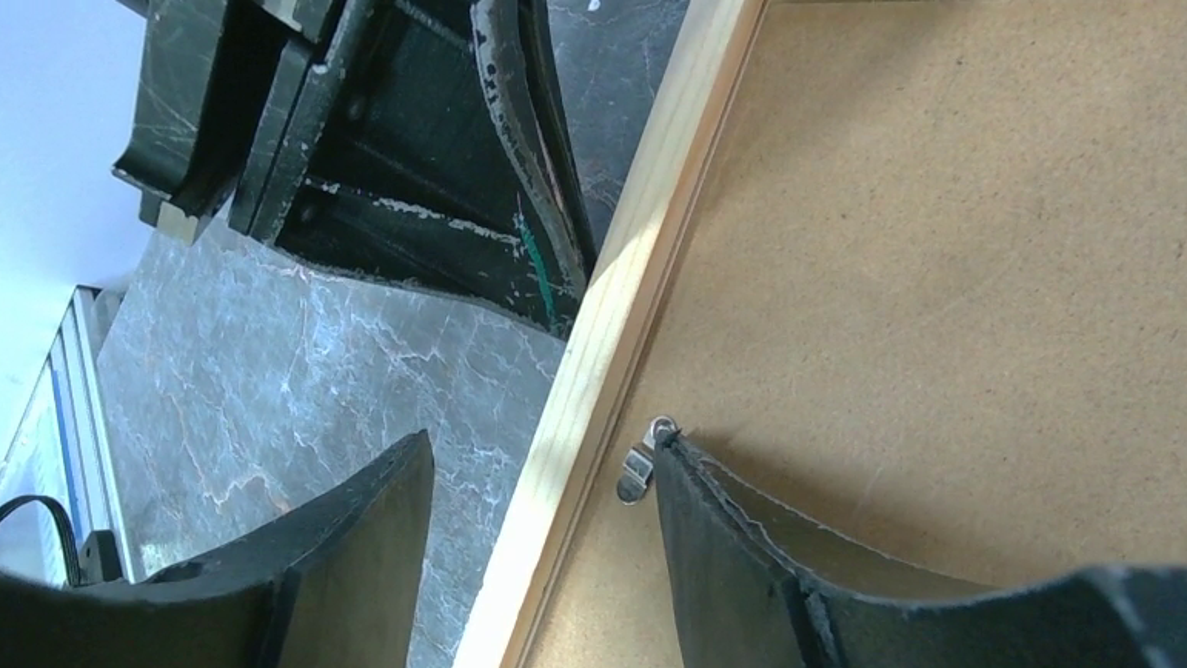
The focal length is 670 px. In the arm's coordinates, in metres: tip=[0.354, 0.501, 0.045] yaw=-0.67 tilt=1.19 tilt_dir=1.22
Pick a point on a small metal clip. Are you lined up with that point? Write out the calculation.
Small metal clip: pixel (636, 477)
Where the gripper would land if it went straight down: (585, 450)
Offset right in the image: about 0.010 m
Offset up in the image: about -0.008 m
Image right, in the arm's axes = (cos(yaw), sin(yaw)) = (cos(-0.67), sin(-0.67)) = (0.784, -0.621)
Image up, in the arm's axes = (-sin(yaw), cos(yaw)) = (0.621, 0.784)
Move = offset right * image right + offset up * image up = 0.010 * (0.784, -0.621) + (-0.008) * (0.621, 0.784) = (0.003, -0.012) m
Target = tip + move = (0.354, 0.501) + (0.003, -0.012) = (0.357, 0.489) m
Length of the move = sqrt(0.003^2 + (-0.012)^2) = 0.012 m
Lined up (within 0.02 m)? 0.012 < 0.02, so yes
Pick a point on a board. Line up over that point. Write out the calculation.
Board: pixel (926, 347)
Where the gripper would land if it went straight down: (585, 450)
Offset right in the image: about 0.074 m
Offset up in the image: about 0.016 m
Image right, in the arm's axes = (cos(yaw), sin(yaw)) = (cos(-0.67), sin(-0.67)) = (0.784, -0.621)
Image up, in the arm's axes = (-sin(yaw), cos(yaw)) = (0.621, 0.784)
Move = offset right * image right + offset up * image up = 0.074 * (0.784, -0.621) + 0.016 * (0.621, 0.784) = (0.068, -0.033) m
Target = tip + move = (0.354, 0.501) + (0.068, -0.033) = (0.422, 0.468) m
Length of the move = sqrt(0.068^2 + (-0.033)^2) = 0.076 m
Lined up before the move (within 0.02 m)? 0.076 >= 0.02, so no
